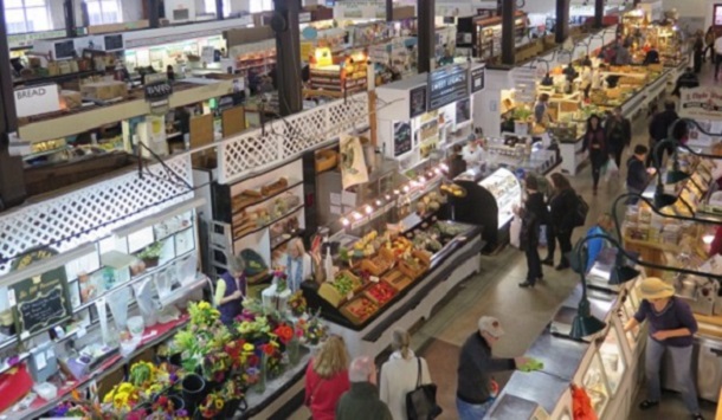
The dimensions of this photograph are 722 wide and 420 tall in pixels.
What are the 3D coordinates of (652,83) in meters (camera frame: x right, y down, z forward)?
(7.77, -3.37, 20.92)

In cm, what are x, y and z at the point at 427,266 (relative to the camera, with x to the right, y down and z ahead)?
(79, 67, 925)

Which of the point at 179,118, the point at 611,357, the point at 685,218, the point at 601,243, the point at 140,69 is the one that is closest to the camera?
the point at 685,218

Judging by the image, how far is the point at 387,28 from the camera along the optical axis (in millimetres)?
22500

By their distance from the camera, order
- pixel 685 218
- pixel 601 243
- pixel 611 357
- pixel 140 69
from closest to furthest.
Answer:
pixel 685 218 < pixel 611 357 < pixel 601 243 < pixel 140 69

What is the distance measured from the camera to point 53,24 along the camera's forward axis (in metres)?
24.8

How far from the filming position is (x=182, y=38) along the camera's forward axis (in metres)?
18.6

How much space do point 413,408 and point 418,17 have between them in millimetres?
7760

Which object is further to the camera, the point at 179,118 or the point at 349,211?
the point at 179,118

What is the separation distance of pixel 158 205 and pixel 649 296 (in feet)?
15.6

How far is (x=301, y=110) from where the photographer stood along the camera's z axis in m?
9.68

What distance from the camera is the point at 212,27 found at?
19734mm

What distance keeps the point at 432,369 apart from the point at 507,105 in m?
9.04

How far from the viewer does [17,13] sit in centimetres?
2392

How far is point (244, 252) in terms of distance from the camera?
9195 mm

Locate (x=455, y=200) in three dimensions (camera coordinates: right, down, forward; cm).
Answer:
(135, -14, 1123)

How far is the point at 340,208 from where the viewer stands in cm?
1014

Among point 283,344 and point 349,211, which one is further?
point 349,211

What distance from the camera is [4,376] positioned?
665 cm

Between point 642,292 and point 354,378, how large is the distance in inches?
112

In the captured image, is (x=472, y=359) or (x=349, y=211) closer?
(x=472, y=359)

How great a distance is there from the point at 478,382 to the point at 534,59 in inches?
404

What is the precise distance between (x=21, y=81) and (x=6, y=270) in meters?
7.79
